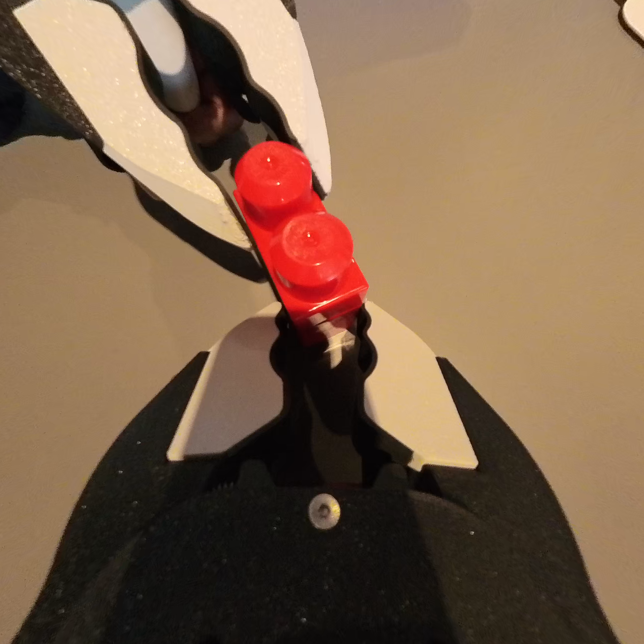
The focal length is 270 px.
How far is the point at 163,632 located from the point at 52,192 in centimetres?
25.2

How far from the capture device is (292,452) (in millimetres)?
138

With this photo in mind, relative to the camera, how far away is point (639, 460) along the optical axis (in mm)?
134

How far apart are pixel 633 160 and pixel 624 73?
0.267ft

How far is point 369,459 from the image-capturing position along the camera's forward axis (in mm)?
136

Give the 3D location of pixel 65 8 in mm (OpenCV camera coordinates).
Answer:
(-78, -95, 82)

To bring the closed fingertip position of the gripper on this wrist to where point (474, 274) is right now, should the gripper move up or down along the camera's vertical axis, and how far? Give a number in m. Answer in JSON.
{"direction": "up", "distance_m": 0.021}

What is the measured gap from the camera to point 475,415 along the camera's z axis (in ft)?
0.244

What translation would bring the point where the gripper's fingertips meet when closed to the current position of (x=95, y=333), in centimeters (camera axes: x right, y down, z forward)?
(-13.2, 1.5, 1.2)

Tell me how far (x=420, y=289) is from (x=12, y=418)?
235 mm

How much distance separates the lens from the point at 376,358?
3.65 inches

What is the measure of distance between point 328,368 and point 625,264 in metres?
0.189

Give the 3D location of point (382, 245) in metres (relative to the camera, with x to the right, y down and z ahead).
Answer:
(0.038, -0.048, 0.169)

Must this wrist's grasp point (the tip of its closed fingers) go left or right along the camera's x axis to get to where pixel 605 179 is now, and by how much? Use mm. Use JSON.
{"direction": "right", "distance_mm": 187}

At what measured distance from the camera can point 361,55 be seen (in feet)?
0.698

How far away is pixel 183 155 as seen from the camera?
93 millimetres

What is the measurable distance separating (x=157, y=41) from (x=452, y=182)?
0.171 metres

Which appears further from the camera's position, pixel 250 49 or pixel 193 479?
pixel 250 49

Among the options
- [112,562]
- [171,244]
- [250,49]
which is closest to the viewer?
[112,562]

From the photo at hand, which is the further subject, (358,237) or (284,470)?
(358,237)

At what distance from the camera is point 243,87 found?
111 mm

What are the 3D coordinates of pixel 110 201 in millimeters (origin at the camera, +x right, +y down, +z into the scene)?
(-141, -80, 180)

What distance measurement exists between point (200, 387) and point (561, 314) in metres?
0.191

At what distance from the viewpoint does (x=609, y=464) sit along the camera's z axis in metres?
0.134

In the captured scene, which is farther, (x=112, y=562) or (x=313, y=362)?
(x=313, y=362)

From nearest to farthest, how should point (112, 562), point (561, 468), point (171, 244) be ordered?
1. point (112, 562)
2. point (561, 468)
3. point (171, 244)

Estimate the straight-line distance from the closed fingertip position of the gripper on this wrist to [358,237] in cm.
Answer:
5.7
